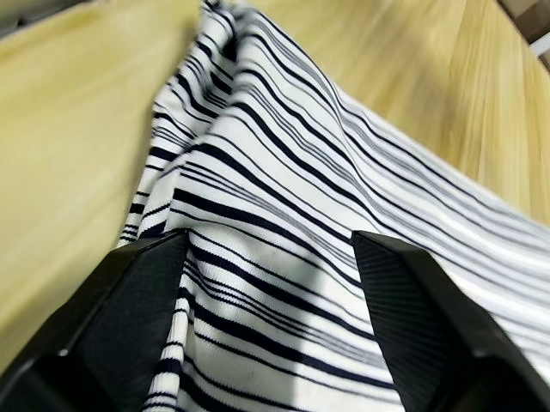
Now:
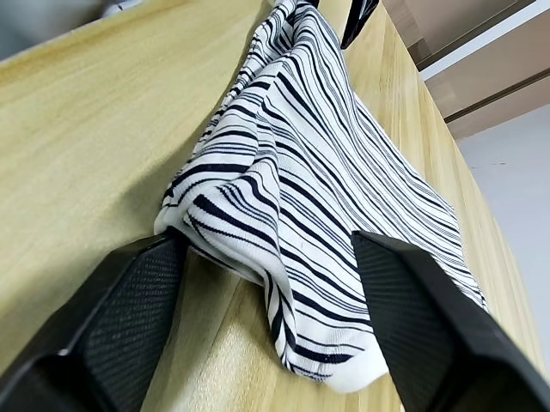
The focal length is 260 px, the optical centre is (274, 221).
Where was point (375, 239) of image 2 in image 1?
on the gripper
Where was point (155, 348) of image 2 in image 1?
on the gripper
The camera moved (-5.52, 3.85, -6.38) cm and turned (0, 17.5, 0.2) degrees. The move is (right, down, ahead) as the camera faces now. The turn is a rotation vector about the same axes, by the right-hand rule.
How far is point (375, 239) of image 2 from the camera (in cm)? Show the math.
Same point in image 1: it moves with the camera, so can't triangulate
Depth ~ 8.4 cm
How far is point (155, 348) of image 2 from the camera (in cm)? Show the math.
Same point in image 1: it moves with the camera, so can't triangulate
Depth ~ 7.6 cm
